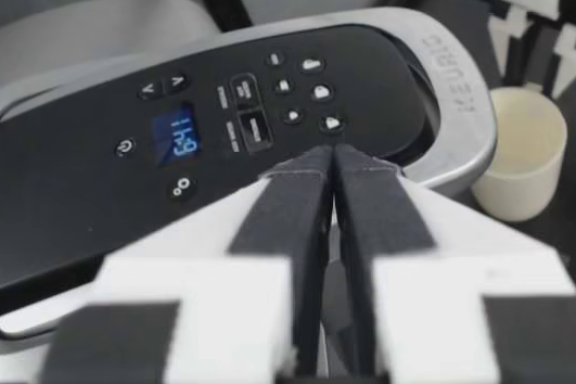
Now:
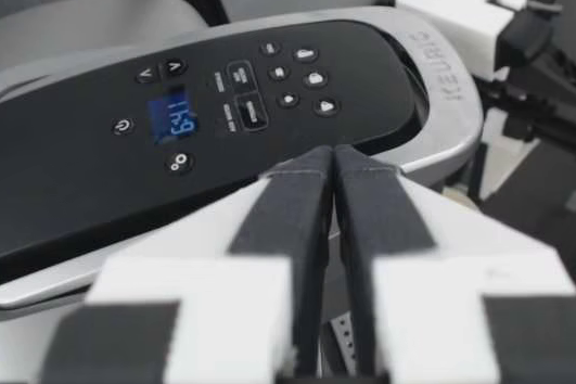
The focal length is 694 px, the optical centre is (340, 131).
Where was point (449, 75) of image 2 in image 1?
[462, 84]
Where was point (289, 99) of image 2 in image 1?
[293, 115]
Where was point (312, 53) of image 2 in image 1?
[319, 64]
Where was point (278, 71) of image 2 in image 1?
[283, 84]
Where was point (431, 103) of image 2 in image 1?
[442, 116]
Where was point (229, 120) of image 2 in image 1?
[232, 140]
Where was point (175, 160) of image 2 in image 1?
[177, 184]
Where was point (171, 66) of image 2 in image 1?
[174, 81]
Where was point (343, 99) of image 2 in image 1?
[349, 114]
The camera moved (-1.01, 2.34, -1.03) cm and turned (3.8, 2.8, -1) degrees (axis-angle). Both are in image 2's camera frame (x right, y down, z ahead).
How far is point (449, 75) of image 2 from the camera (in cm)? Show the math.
Match in image 1: (462, 84)
Lens distortion: small
Without the rotation = (462, 84) rotated by (-3.8, -2.8, 1) degrees = (427, 132)
Parallax in y = 132 − 75 = 57 px
Pixels from centre = 132 − 131 = 1 px
Depth = (focal length × move down − pixels from centre × move ahead) ÷ parallax = (694 × 2.34 − 1 × (-1.03)) ÷ 57 = (1623.96 − (-1.03)) ÷ 57 = 1624.99 ÷ 57 = 28.5 cm
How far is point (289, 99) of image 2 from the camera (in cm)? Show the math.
Match in image 1: (293, 115)
Lens distortion: small
Without the rotation = (293, 115) rotated by (-3.8, -2.8, 1) degrees = (259, 160)
Parallax in y = 160 − 99 = 61 px
Pixels from centre = 160 − 131 = 29 px
Depth = (focal length × move down − pixels from centre × move ahead) ÷ parallax = (694 × 2.34 − 29 × (-1.03)) ÷ 61 = (1623.96 − (-29.87)) ÷ 61 = 1653.83 ÷ 61 = 27.1 cm
